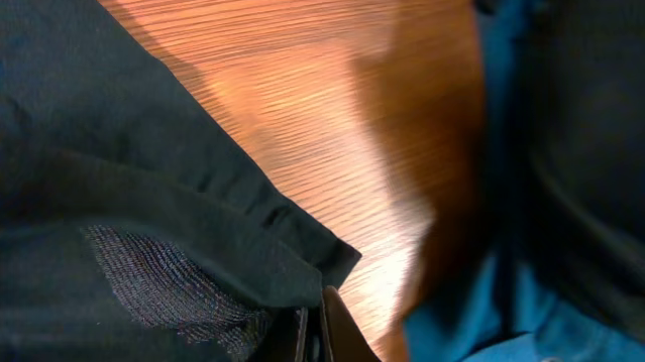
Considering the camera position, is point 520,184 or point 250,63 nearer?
point 250,63

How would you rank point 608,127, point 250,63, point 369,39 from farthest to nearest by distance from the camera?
point 369,39
point 250,63
point 608,127

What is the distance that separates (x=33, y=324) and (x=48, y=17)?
13.3cm

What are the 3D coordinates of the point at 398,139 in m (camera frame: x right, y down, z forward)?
(0.046, -0.025, 0.198)

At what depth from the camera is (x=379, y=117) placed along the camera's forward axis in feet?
0.634

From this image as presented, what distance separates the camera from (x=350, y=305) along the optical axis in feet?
0.631

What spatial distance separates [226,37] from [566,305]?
0.811 feet

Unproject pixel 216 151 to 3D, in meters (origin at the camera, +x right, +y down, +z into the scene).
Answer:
(-0.053, -0.015, 0.163)

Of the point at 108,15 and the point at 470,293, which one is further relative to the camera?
the point at 470,293

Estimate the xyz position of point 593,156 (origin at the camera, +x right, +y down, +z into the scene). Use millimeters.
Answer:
(116, -10, 140)

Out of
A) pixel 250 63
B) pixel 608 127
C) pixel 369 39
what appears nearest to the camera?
pixel 608 127

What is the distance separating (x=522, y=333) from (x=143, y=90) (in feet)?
0.802

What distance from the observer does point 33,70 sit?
0.136 m

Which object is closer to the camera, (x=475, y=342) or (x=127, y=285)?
(x=127, y=285)

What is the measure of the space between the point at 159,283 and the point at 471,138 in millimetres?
203

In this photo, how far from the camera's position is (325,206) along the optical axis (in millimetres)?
184

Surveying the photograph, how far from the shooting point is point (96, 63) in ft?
0.471

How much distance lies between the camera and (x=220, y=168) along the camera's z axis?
16.4 cm

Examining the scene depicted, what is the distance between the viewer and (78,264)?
145mm

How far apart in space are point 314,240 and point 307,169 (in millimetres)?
39

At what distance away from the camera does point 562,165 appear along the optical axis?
15.0cm

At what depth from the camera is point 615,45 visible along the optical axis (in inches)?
5.03

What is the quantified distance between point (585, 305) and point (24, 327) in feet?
0.906
